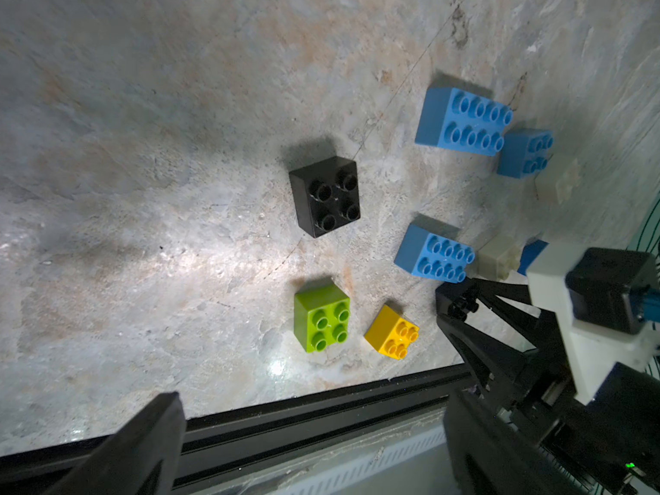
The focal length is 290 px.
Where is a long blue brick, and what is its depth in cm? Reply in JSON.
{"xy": [434, 256], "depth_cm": 21.7}
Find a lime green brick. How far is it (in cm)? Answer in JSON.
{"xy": [322, 305], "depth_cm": 17.9}
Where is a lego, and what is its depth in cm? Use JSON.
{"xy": [462, 122], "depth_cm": 18.2}
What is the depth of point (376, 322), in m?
0.239
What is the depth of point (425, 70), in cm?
17.8
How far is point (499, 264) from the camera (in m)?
0.275
